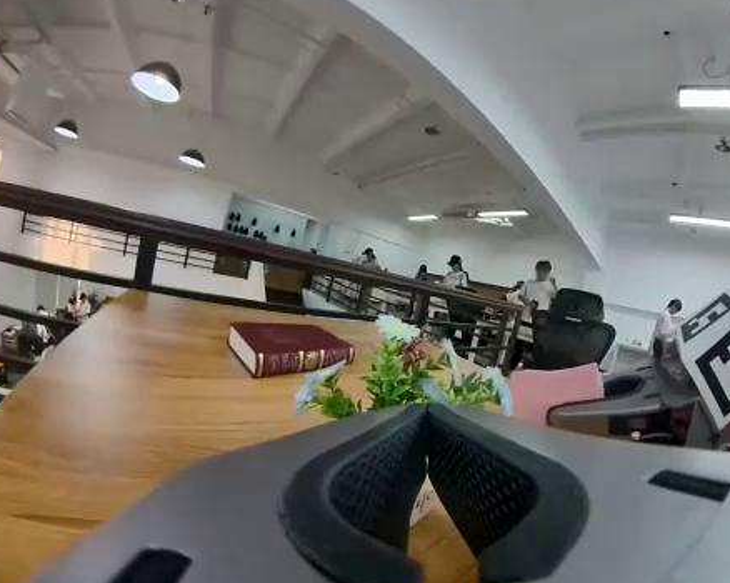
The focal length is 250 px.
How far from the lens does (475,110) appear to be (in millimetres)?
1203

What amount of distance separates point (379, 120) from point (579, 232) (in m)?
3.36

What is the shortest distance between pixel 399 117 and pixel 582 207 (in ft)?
9.59

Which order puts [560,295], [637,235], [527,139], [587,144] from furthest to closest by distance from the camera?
[637,235], [587,144], [527,139], [560,295]

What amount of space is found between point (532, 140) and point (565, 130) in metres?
1.00

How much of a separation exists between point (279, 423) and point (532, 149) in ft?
7.64

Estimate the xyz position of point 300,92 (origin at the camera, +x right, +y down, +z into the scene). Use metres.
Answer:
(-1.144, -3.060, 3.367)

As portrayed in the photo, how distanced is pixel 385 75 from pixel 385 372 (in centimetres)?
369.1

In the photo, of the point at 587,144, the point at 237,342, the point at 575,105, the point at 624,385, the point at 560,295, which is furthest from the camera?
the point at 587,144

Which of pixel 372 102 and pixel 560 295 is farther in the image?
pixel 372 102

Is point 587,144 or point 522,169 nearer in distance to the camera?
point 522,169

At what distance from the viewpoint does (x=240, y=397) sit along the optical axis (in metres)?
0.34

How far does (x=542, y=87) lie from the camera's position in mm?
1537

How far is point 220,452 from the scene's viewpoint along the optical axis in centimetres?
23.2

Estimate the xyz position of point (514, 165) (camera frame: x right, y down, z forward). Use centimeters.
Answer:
(113.7, -101.3, 161.6)

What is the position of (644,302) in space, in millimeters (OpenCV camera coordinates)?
(4885, 247, 2774)

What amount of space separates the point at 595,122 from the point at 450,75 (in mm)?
2446

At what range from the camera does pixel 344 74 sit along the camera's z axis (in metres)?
2.77

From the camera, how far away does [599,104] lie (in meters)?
1.61

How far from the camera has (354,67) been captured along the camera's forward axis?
2612mm

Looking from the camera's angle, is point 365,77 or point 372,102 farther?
point 372,102

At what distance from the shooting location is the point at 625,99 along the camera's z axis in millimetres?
1335

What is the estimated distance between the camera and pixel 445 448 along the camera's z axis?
8.4cm
